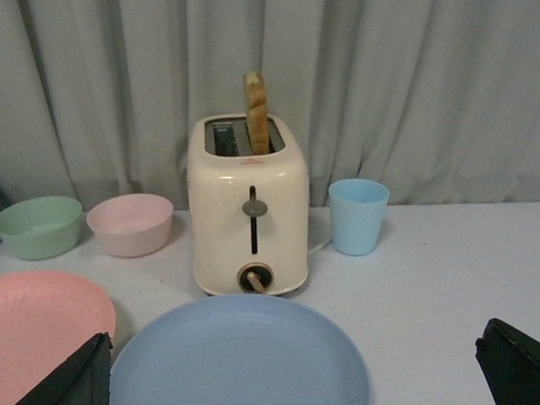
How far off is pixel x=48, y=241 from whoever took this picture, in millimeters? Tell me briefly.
Pixel x=48, y=241 has a depth from the camera of 577mm.
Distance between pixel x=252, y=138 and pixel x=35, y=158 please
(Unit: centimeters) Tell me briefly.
The vector from pixel x=252, y=138 to pixel x=35, y=158 has a length of 34.8cm.
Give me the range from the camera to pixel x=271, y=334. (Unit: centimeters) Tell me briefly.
Pixel x=271, y=334 has a depth from the camera of 46.3cm.
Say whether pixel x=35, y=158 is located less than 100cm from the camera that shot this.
Yes.
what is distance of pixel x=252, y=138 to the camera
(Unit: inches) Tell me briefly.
From the lens, pixel x=252, y=138 is about 20.3in away.
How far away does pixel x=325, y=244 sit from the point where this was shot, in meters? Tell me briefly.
In this image, the depth of pixel x=325, y=244 is roughly 0.629m.
